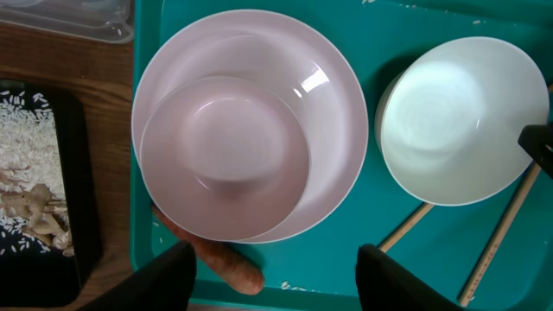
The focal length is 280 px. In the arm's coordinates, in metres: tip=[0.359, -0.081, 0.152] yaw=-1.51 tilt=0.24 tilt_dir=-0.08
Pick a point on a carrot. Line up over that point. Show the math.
Carrot: pixel (231, 266)
Spot straight below the gripper: (270, 157)
Gap right in the image: about -0.035 m
Gap up in the image: about -0.096 m
Image right, in the arm's axes = (cos(yaw), sin(yaw)) = (cos(-1.51), sin(-1.51)) = (0.061, -0.998)
Image up, in the arm's axes = (-sin(yaw), cos(yaw)) = (0.998, 0.061)
Move = gap right * image right + gap up * image up = -0.035 * (0.061, -0.998) + (-0.096) * (0.998, 0.061) = (-0.098, 0.029) m
Target = tip + move = (0.359, -0.081) + (-0.098, 0.029) = (0.261, -0.052) m
Length of the move = sqrt((-0.098)^2 + 0.029^2) = 0.102 m
Lined up to begin with (within 0.02 m)? 0.102 >= 0.02, so no
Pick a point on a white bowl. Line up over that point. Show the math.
White bowl: pixel (460, 104)
Spot straight below the gripper: (270, 157)
Gap right in the image: about 0.160 m
Gap up in the image: about 0.046 m
Image right, in the arm's axes = (cos(yaw), sin(yaw)) = (cos(-1.51), sin(-1.51)) = (0.061, -0.998)
Image up, in the arm's axes = (-sin(yaw), cos(yaw)) = (0.998, 0.061)
Move = gap right * image right + gap up * image up = 0.160 * (0.061, -0.998) + 0.046 * (0.998, 0.061) = (0.056, -0.157) m
Target = tip + move = (0.359, -0.081) + (0.056, -0.157) = (0.415, -0.238) m
Length of the move = sqrt(0.056^2 + (-0.157)^2) = 0.167 m
Lined up to begin with (within 0.02 m)? 0.167 >= 0.02, so no
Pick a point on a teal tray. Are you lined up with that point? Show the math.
Teal tray: pixel (383, 31)
Spot straight below the gripper: (270, 157)
Gap right in the image: about 0.091 m
Gap up in the image: about 0.103 m
Image right, in the arm's axes = (cos(yaw), sin(yaw)) = (cos(-1.51), sin(-1.51)) = (0.061, -0.998)
Image up, in the arm's axes = (-sin(yaw), cos(yaw)) = (0.998, 0.061)
Move = gap right * image right + gap up * image up = 0.091 * (0.061, -0.998) + 0.103 * (0.998, 0.061) = (0.108, -0.085) m
Target = tip + move = (0.359, -0.081) + (0.108, -0.085) = (0.467, -0.166) m
Length of the move = sqrt(0.108^2 + (-0.085)^2) = 0.137 m
Lined up (within 0.02 m)? 0.137 >= 0.02, so no
